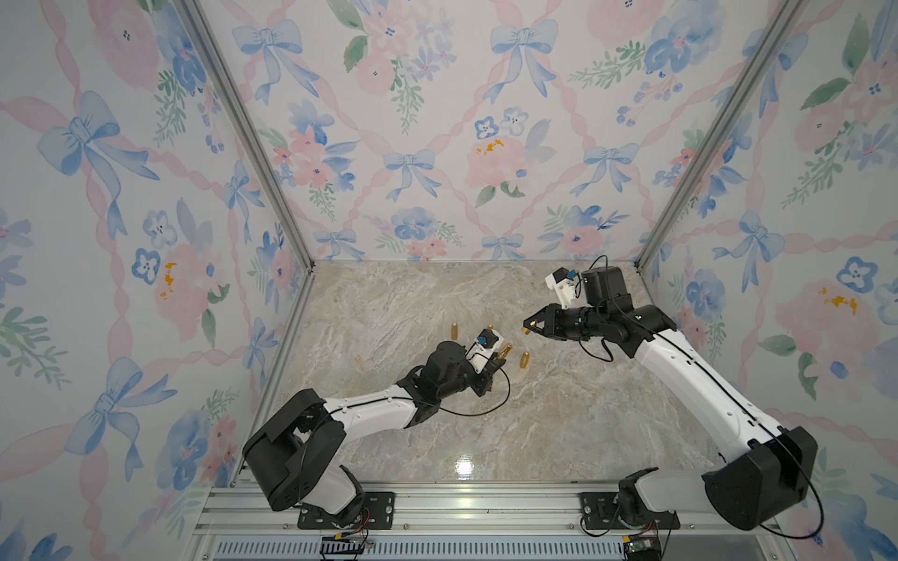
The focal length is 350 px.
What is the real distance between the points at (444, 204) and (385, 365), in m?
0.521
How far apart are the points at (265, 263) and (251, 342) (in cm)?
23.2
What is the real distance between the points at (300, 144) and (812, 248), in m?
1.176
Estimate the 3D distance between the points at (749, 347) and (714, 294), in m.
0.174
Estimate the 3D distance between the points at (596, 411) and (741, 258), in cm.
51.1
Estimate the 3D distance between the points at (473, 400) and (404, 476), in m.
0.246
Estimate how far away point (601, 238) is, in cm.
119.8
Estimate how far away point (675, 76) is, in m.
0.816
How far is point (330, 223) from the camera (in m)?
1.144
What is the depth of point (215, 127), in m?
0.797
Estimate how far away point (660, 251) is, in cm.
117.4
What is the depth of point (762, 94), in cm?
79.0
